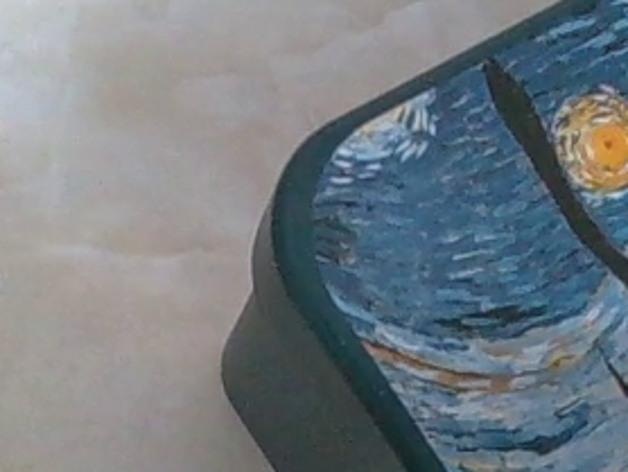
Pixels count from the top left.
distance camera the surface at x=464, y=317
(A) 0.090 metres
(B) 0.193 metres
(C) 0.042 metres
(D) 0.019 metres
A
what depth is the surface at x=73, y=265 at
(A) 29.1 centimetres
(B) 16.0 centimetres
B
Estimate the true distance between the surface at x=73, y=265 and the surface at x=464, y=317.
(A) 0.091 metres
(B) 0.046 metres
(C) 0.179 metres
A
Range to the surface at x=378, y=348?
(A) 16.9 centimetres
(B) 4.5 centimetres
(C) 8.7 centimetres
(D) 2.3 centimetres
C
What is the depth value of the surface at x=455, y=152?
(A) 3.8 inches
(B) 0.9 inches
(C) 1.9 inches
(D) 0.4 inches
A
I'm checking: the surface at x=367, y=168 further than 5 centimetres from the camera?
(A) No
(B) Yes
B
